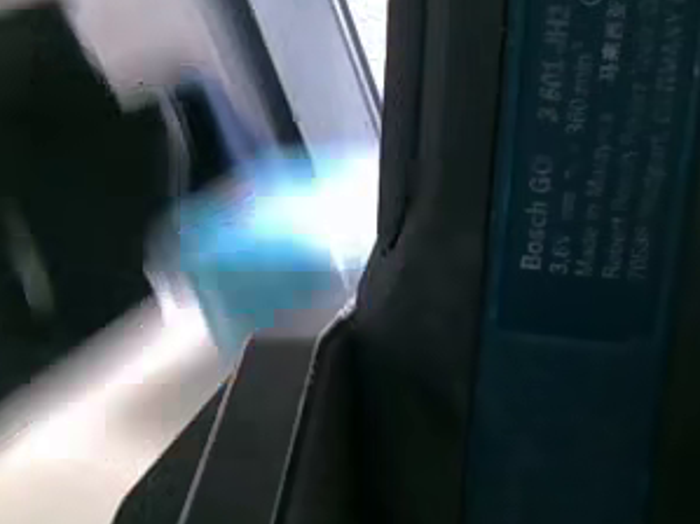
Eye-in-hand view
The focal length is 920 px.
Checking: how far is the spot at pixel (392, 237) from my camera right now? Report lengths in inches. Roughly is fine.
3 in
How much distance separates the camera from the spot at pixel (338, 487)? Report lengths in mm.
77 mm
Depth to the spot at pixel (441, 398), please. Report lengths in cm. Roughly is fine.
8 cm
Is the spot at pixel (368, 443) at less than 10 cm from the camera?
yes
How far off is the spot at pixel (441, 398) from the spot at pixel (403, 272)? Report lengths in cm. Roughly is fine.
1 cm
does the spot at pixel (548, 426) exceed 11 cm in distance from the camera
no
